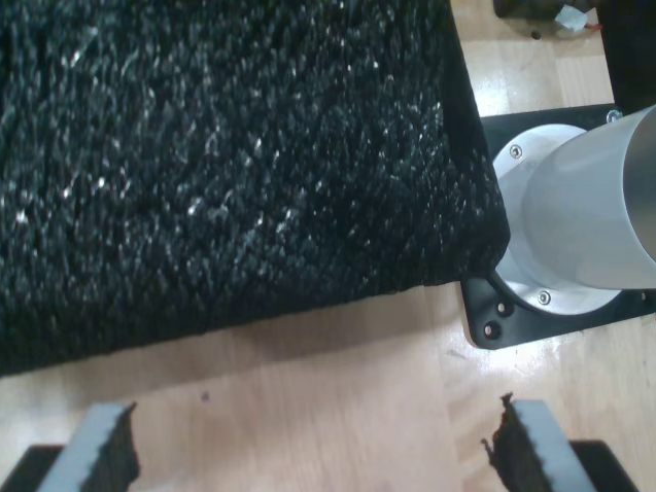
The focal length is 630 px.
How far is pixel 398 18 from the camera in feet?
0.993

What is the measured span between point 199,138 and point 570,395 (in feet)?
0.968

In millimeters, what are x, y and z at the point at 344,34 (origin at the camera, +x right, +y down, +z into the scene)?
(8, -97, 291)

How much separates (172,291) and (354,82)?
0.407 ft

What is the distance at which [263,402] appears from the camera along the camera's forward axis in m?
0.353

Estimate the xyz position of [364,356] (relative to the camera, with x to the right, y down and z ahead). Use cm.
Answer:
(2.1, 6.6, 37.3)

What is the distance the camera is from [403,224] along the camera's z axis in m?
0.283

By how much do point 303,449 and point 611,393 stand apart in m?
0.213

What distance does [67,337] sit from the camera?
0.792 ft

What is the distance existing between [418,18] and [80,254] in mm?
190

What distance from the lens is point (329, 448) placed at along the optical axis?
14.25 inches

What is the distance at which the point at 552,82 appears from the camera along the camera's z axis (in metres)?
0.427

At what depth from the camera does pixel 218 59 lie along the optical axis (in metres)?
0.271

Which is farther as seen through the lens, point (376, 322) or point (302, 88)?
point (376, 322)

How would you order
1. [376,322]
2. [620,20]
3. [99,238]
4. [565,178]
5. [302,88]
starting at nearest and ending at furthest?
[99,238] < [302,88] < [565,178] < [376,322] < [620,20]

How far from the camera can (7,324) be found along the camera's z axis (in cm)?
23.4

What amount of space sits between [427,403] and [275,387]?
9.5 cm

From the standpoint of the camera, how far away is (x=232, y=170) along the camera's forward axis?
26.3 cm

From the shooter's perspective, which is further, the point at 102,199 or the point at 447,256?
the point at 447,256

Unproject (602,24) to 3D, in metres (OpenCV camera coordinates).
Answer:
(0.192, -0.155, 0.442)

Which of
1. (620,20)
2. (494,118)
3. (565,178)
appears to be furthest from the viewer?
(620,20)

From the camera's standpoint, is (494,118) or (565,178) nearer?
(565,178)

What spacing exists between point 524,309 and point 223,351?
0.628 feet
